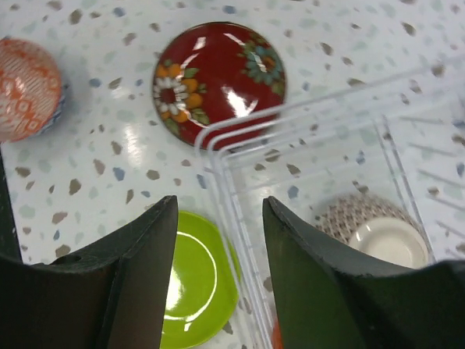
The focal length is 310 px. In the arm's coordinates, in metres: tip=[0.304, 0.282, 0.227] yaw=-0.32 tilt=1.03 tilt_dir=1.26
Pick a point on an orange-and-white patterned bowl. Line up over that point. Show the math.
Orange-and-white patterned bowl: pixel (15, 95)
Spot straight below the gripper: (224, 210)
Error right in the image ≈ -0.255 m
Error up in the image ≈ 0.138 m
Image right, in the arm's axes = (cos(yaw), sin(yaw)) = (cos(-0.32), sin(-0.32)) = (0.949, -0.315)
Image up, in the arm's axes = (-sin(yaw), cos(yaw)) = (0.315, 0.949)
Move = error right * image right + error up * image up = -0.255 * (0.949, -0.315) + 0.138 * (0.315, 0.949) = (-0.199, 0.211) m
Target = tip + move = (0.304, 0.282) + (-0.199, 0.211) = (0.105, 0.493) m
Length of the move = sqrt((-0.199)^2 + 0.211^2) = 0.290 m
Lined up before the move (within 0.02 m)? 0.290 >= 0.02, so no
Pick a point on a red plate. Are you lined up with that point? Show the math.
Red plate: pixel (219, 72)
Spot straight below the gripper: (224, 210)
Error right in the image ≈ -0.005 m
Error up in the image ≈ 0.168 m
Image right, in the arm's axes = (cos(yaw), sin(yaw)) = (cos(-0.32), sin(-0.32)) = (0.949, -0.315)
Image up, in the arm's axes = (-sin(yaw), cos(yaw)) = (0.315, 0.949)
Move = error right * image right + error up * image up = -0.005 * (0.949, -0.315) + 0.168 * (0.315, 0.949) = (0.048, 0.161) m
Target = tip + move = (0.304, 0.282) + (0.048, 0.161) = (0.352, 0.443) m
Length of the move = sqrt(0.048^2 + 0.161^2) = 0.168 m
Lined up (within 0.02 m)? 0.168 >= 0.02, so no
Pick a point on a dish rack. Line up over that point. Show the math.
Dish rack: pixel (385, 138)
Spot straight below the gripper: (224, 210)
Error right in the image ≈ 0.196 m
Error up in the image ≈ 0.086 m
Image right, in the arm's axes = (cos(yaw), sin(yaw)) = (cos(-0.32), sin(-0.32)) = (0.949, -0.315)
Image up, in the arm's axes = (-sin(yaw), cos(yaw)) = (0.315, 0.949)
Move = error right * image right + error up * image up = 0.196 * (0.949, -0.315) + 0.086 * (0.315, 0.949) = (0.213, 0.020) m
Target = tip + move = (0.304, 0.282) + (0.213, 0.020) = (0.517, 0.302) m
Length of the move = sqrt(0.213^2 + 0.020^2) = 0.214 m
Lined up before the move (within 0.02 m)? 0.214 >= 0.02, so no
